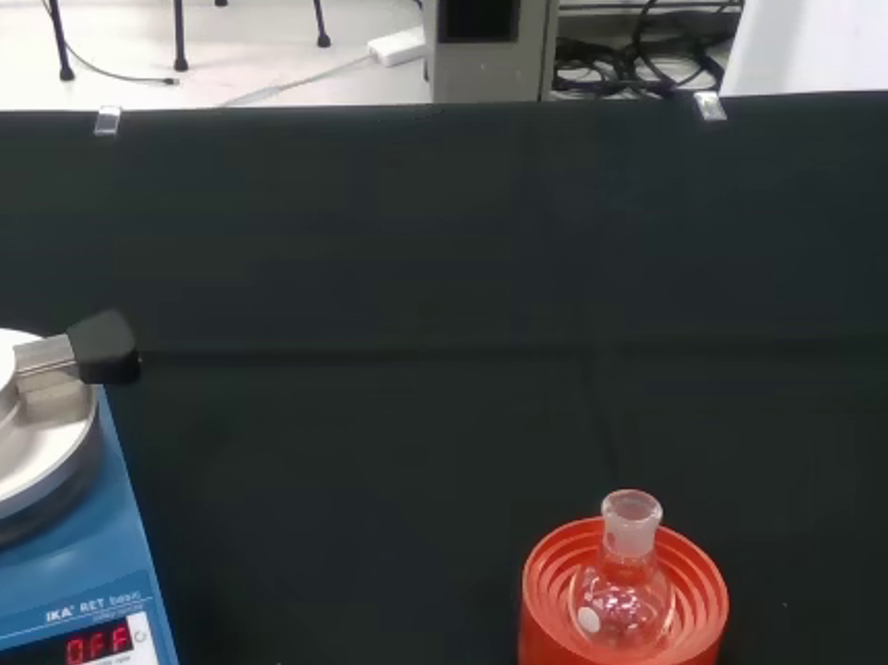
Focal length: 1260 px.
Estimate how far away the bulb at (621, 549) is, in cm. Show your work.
Physical size ≈ 7.3 cm
Opposite edges: (621, 492), (621, 651)
Apparent size = 651 - 492 = 159 px
Depth = focal length * physical size / apparent size = 1260 * 7.3 / 159 = 57.8 cm
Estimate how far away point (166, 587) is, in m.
0.657
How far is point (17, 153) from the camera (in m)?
1.002
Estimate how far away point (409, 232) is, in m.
0.917
